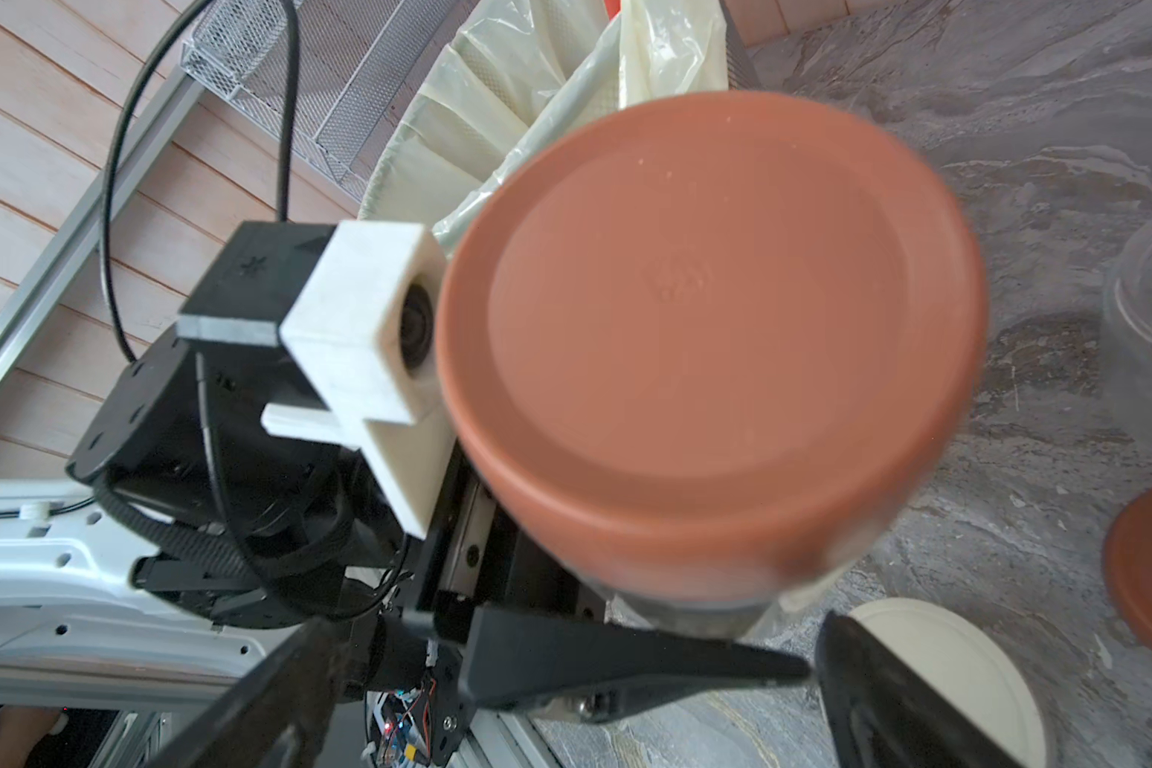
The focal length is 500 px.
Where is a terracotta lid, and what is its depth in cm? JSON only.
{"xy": [712, 302], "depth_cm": 6.0}
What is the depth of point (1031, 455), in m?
0.278
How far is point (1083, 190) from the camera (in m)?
0.316
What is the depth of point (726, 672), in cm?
10.8
